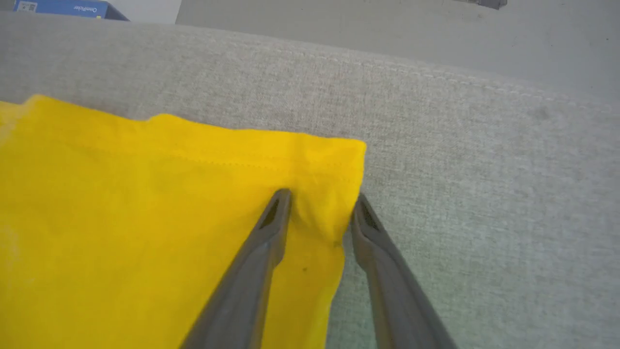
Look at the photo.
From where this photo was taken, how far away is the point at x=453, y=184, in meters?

I'd estimate 0.128 m.

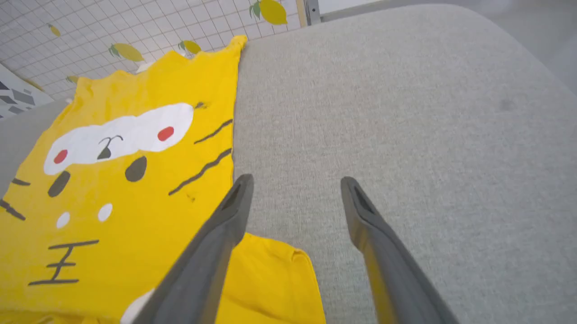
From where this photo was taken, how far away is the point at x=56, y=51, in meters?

I'd estimate 0.822 m.

